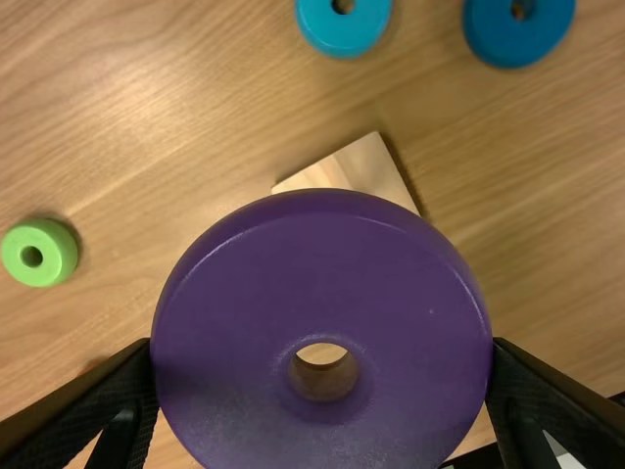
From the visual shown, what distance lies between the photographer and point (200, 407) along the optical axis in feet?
0.271

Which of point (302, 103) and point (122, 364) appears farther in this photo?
point (302, 103)

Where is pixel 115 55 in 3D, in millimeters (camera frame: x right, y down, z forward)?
(-139, -126, 267)

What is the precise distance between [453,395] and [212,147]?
0.805 feet

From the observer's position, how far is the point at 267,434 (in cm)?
8.4

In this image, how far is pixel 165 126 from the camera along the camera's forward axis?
0.279 m

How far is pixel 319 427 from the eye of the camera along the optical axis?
0.084 m

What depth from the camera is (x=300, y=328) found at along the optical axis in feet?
0.257

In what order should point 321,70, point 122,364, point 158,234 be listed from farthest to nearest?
1. point 158,234
2. point 321,70
3. point 122,364

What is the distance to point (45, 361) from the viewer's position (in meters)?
0.333

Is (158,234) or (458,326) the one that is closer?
(458,326)

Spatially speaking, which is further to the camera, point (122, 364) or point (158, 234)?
point (158, 234)

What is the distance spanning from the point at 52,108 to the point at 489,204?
32.9cm

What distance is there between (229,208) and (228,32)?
123 mm

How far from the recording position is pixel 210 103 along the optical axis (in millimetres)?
273

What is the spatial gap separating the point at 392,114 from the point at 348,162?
0.049 metres

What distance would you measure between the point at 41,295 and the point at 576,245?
1.409 feet

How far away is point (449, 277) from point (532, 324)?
28.1 cm

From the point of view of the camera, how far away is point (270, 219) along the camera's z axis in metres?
0.074

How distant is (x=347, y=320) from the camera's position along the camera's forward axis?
7.8 centimetres

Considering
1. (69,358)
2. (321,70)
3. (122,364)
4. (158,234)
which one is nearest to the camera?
(122,364)

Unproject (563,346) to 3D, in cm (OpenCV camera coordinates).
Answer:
(20.5, 9.1, 30.9)

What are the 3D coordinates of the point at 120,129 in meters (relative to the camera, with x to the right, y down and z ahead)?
(-0.141, -0.077, 0.280)
